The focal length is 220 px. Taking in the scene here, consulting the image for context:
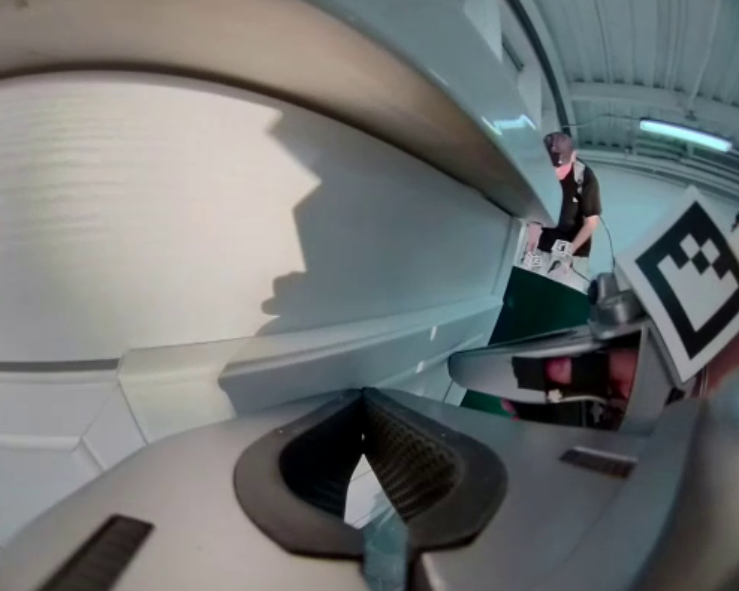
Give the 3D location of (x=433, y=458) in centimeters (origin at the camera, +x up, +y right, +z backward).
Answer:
(-5.6, 2.2, -6.7)

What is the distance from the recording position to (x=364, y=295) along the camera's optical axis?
0.116 m

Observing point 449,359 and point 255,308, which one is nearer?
point 255,308

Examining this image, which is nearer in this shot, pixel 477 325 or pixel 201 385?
pixel 201 385

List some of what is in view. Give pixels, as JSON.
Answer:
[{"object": "person", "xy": [575, 199]}]

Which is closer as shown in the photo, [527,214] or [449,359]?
[449,359]

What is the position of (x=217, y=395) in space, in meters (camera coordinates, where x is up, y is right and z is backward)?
(-0.041, -0.060, -0.076)

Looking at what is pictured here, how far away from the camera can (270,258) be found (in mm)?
85

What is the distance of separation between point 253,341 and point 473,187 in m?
0.164

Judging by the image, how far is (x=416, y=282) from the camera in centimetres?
13.6

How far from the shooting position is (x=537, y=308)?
1.208 feet

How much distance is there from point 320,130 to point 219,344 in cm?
9.8

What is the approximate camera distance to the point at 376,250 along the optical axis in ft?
0.372

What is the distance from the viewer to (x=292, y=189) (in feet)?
0.268

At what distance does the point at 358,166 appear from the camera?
0.313 ft

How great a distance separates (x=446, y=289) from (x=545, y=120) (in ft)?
10.813

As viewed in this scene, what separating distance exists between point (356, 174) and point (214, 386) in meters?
0.109

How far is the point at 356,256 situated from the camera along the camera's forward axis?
0.354ft
